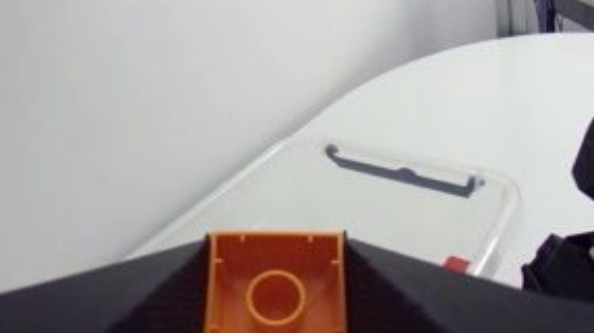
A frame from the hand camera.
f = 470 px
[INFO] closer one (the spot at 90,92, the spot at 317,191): the spot at 317,191
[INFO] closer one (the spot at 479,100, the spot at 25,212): the spot at 25,212
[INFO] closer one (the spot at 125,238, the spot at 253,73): the spot at 125,238
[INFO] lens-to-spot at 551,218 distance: 45.9 centimeters
